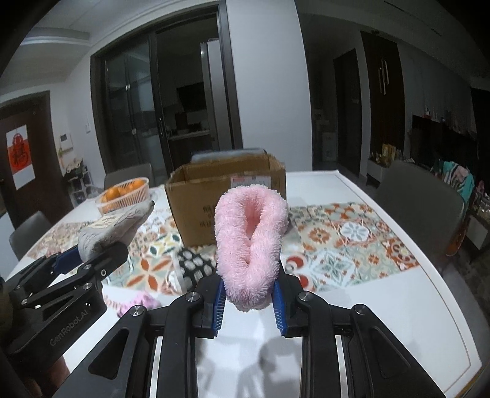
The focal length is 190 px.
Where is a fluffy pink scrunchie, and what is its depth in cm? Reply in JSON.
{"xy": [251, 242], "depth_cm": 11.0}
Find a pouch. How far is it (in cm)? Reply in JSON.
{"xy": [113, 227], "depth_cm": 12.2}
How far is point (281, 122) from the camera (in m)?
1.39
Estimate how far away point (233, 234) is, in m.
0.11
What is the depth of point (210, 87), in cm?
147.1
